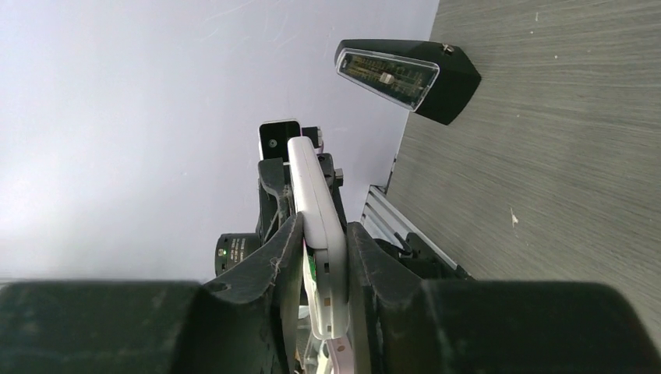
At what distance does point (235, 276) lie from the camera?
0.082m

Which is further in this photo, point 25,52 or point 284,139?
point 25,52

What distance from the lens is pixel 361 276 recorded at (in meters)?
0.088

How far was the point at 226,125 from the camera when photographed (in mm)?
660

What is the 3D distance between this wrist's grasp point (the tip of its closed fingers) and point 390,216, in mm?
550

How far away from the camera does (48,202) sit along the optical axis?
2.065 feet

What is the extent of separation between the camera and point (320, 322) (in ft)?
0.454

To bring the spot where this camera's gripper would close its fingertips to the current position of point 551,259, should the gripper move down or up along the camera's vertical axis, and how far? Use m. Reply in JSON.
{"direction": "down", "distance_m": 0.059}

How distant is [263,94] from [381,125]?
26.0cm

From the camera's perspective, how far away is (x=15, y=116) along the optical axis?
1.866 ft

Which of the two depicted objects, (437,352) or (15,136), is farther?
(15,136)

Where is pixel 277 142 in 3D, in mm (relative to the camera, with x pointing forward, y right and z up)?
(328, -54, 45)

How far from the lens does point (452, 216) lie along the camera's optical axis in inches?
19.97

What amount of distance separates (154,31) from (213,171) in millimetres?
269

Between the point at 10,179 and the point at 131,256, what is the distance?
0.808 ft

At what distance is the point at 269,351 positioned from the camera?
0.070 metres

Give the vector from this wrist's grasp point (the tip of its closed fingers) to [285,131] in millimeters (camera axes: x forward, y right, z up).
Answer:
(179, -43, 72)

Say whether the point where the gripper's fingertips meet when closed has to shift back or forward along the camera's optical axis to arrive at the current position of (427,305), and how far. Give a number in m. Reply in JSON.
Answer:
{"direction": "back", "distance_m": 0.108}

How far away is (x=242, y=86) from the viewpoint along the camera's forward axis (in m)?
0.642

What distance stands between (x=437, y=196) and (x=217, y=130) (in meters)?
0.430

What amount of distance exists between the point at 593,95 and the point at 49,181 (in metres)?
0.837

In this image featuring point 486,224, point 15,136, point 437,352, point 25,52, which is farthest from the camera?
point 15,136

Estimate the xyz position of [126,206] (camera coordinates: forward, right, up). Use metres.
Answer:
(0.667, -0.411, -0.036)

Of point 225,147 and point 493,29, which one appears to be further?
point 225,147

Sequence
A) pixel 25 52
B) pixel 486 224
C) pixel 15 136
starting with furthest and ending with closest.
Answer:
pixel 15 136 → pixel 25 52 → pixel 486 224

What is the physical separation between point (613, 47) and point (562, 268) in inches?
8.63

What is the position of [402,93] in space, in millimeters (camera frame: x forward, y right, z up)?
(497, 103, 139)
